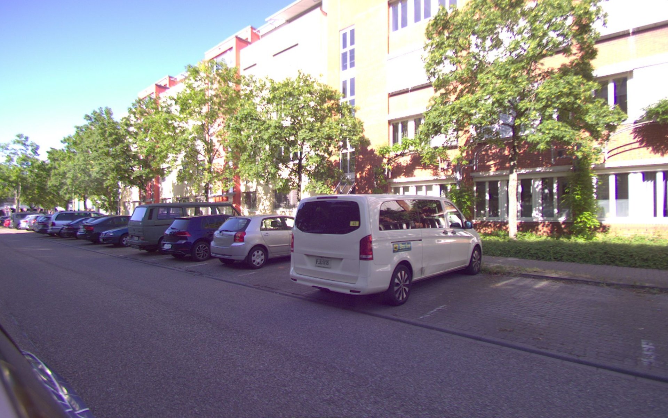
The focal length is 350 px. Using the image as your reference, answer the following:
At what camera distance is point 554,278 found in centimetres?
751

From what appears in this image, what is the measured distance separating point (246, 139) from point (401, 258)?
1440 cm

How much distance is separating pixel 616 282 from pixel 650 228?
8131 millimetres

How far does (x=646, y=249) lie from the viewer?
891 centimetres

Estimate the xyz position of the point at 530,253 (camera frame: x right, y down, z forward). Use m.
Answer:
(6.00, 1.33, 10.34)

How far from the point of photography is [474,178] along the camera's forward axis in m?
16.7

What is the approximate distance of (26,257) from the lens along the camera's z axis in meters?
12.9

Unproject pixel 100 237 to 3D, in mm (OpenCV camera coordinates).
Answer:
(-10596, 1316, 16085)

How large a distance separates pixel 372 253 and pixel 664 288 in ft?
18.8

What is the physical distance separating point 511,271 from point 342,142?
29.5 feet

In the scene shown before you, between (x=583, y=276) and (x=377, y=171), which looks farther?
(x=377, y=171)

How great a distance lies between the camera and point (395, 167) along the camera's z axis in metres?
19.5

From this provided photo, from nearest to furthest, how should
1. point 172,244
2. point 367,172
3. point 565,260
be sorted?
point 565,260
point 172,244
point 367,172

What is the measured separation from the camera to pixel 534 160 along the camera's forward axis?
1495cm

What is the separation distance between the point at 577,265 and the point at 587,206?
5.13 m

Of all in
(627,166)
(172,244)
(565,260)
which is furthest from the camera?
(627,166)

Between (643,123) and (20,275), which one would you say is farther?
(643,123)

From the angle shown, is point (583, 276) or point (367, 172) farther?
point (367, 172)

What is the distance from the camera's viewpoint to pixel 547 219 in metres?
14.9

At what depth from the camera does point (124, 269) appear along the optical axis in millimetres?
10155

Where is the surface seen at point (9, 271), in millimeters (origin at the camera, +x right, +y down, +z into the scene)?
(-8712, 1681, 9477)

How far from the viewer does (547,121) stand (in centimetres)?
958

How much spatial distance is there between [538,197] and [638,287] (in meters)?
9.24
